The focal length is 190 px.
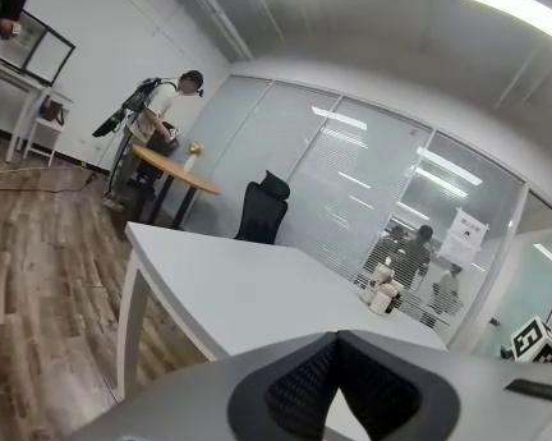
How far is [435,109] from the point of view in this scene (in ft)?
4.706

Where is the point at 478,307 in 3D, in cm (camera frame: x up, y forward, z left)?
(-71.4, 93.2, -163.2)

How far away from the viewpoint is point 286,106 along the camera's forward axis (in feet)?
7.426

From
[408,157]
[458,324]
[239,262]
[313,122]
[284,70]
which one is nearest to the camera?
[239,262]

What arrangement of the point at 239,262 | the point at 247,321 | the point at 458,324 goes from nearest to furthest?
the point at 247,321
the point at 239,262
the point at 458,324

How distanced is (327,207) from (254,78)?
2.433 m

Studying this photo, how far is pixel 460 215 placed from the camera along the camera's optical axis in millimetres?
1179

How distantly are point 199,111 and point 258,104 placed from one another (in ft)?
4.035

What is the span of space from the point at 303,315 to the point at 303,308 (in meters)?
0.033

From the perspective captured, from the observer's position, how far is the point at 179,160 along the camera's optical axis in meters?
3.001

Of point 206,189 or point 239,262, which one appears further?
point 206,189

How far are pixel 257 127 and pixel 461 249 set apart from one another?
8.562ft

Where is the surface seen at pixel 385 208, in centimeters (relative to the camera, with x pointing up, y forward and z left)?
(11.6, 150.3, -94.4)

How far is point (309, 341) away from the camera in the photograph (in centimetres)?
8.4

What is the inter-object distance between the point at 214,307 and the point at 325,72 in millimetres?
2848

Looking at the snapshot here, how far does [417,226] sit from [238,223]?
181.7 cm

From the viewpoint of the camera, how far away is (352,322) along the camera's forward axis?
1.569 feet

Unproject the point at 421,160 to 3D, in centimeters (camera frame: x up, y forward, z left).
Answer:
(59.9, 143.1, -130.6)

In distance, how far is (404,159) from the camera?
1.505 m

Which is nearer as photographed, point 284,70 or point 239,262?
point 239,262

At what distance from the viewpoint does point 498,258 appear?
0.926 meters

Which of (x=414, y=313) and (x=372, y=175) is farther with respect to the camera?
(x=372, y=175)

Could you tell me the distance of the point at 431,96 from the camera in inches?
57.95
